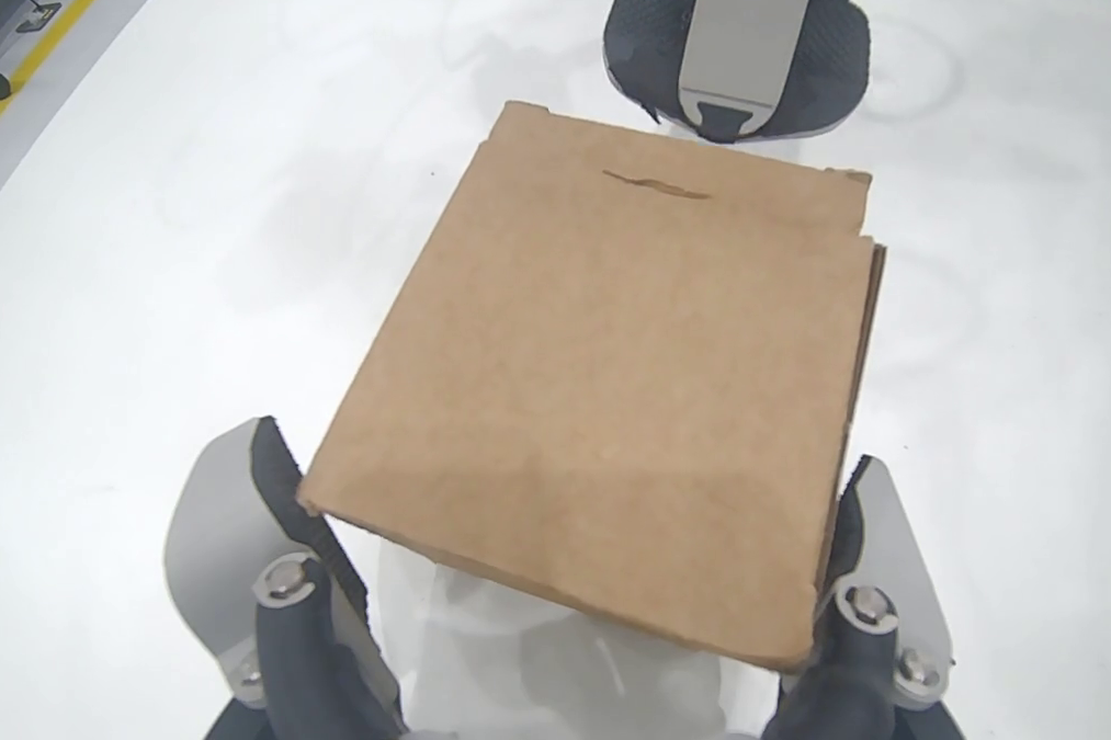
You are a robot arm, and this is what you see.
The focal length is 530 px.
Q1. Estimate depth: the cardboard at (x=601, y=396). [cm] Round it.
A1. 9 cm

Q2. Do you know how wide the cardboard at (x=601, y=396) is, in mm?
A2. 82 mm

